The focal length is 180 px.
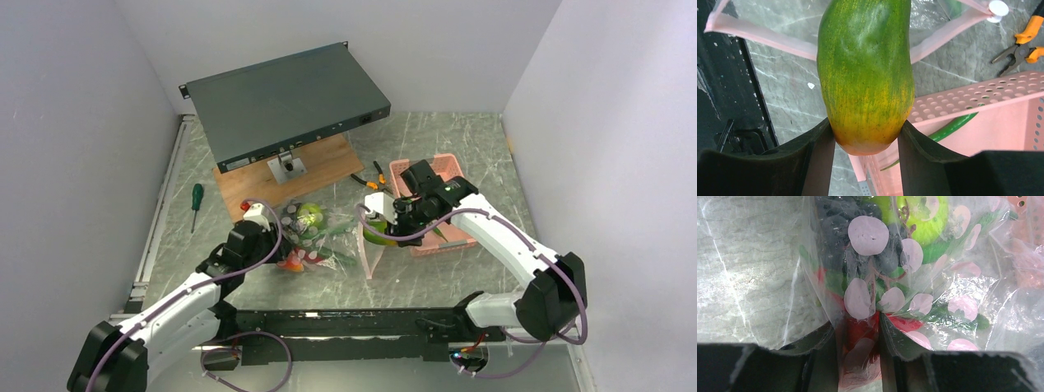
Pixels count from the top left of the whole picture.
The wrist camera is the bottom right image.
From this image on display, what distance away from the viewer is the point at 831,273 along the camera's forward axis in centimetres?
11.9

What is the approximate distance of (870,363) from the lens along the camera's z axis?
12.9 cm

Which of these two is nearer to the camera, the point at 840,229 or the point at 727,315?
the point at 840,229

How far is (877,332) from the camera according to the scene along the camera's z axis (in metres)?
0.129

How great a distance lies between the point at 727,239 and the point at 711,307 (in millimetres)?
54

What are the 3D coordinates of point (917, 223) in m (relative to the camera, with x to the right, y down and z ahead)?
(0.037, -0.056, 0.137)

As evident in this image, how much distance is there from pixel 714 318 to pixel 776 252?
7.0 centimetres

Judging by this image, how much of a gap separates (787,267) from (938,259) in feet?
0.443

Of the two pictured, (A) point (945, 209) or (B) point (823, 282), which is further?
(A) point (945, 209)

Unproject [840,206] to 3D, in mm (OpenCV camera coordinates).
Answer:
(-20, -61, 121)

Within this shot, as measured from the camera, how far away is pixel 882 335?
9.3cm

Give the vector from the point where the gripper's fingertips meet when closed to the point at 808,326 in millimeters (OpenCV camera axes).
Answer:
(-52, 12, 18)

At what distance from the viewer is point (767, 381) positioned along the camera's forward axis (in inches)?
1.41

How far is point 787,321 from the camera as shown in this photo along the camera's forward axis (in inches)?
6.28

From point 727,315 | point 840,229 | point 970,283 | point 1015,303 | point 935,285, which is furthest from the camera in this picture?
point 1015,303

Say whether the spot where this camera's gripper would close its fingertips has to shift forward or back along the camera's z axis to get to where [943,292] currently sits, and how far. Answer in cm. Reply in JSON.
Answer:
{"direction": "forward", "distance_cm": 2.5}

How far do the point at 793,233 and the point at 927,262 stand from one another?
122 millimetres

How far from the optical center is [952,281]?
0.182 meters

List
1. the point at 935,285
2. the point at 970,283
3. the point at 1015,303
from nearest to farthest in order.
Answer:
the point at 935,285, the point at 970,283, the point at 1015,303

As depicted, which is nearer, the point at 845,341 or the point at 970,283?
the point at 845,341

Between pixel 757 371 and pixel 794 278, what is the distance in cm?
14.0

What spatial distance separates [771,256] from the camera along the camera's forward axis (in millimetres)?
152

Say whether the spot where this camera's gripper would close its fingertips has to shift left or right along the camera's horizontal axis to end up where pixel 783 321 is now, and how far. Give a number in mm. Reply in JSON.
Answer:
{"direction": "left", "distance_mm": 71}

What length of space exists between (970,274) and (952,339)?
0.075 meters

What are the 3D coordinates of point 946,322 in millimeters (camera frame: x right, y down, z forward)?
(77, 28, 177)

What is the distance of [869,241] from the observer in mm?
119

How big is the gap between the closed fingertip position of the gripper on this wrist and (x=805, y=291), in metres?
0.061
